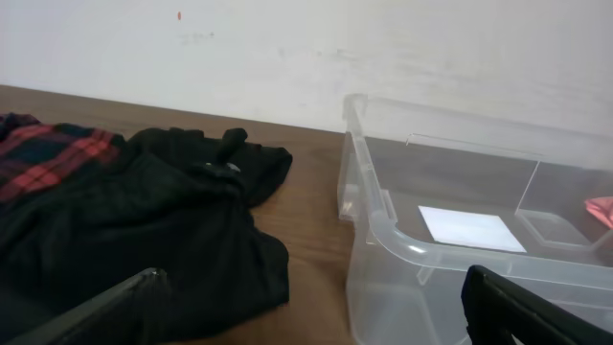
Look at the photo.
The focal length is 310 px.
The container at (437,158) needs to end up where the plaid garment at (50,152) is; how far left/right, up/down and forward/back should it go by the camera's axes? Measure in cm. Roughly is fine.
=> 47 cm left / 0 cm up / 8 cm back.
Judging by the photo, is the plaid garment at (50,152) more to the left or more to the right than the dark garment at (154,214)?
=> Left.
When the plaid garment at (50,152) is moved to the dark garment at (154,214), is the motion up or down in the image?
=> Down.
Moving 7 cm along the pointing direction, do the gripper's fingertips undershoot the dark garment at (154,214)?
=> Yes.
